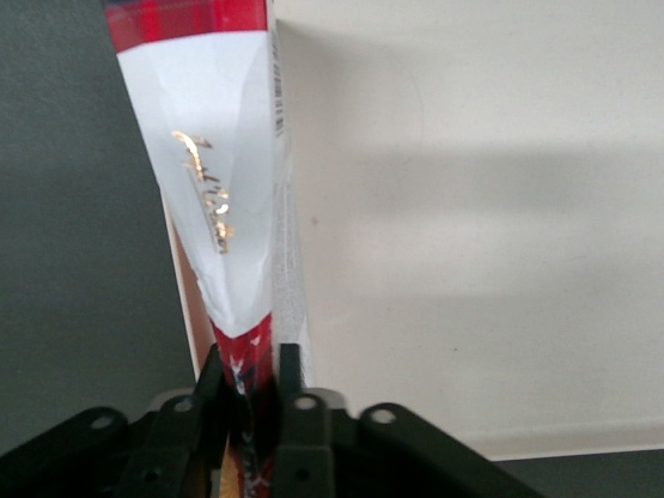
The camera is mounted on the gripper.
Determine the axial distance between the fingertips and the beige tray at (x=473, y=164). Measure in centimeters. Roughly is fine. About 6 cm
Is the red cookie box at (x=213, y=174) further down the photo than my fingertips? No
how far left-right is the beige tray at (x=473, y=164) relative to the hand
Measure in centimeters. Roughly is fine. Right: 10 cm
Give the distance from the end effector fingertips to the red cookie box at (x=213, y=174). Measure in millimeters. About 85 mm
